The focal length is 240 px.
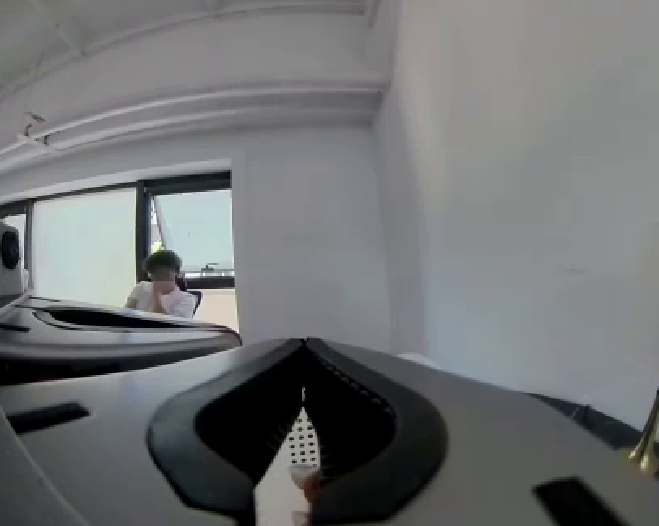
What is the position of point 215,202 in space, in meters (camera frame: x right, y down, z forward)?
(-0.897, -0.460, 1.754)

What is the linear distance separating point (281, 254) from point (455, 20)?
1470 mm

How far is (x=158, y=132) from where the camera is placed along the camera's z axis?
1.32 meters

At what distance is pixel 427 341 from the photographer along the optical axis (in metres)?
1.16

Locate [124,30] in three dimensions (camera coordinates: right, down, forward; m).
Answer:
(-1.854, -2.026, 1.147)

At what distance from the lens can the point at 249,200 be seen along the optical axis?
152.1 cm

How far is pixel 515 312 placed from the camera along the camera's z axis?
0.60 meters

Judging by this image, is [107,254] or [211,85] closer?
[211,85]

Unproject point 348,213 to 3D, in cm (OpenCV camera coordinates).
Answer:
(12.6, -32.4, 159.1)

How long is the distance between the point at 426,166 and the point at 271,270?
1100 millimetres

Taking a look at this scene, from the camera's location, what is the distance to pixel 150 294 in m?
1.32

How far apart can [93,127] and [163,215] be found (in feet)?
2.87

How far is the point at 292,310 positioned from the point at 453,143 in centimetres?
131.5

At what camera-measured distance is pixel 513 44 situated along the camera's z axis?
377 millimetres

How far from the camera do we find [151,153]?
141.4cm

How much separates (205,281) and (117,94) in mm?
1666

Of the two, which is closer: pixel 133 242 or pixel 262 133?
pixel 262 133

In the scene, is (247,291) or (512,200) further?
(247,291)

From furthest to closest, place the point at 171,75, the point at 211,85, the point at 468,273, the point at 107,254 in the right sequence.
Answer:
1. the point at 107,254
2. the point at 171,75
3. the point at 211,85
4. the point at 468,273

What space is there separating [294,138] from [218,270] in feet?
3.77

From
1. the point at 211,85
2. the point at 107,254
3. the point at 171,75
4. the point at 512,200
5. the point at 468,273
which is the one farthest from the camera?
the point at 107,254

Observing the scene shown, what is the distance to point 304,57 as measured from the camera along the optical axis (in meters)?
1.37

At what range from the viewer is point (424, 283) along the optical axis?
113.9 centimetres
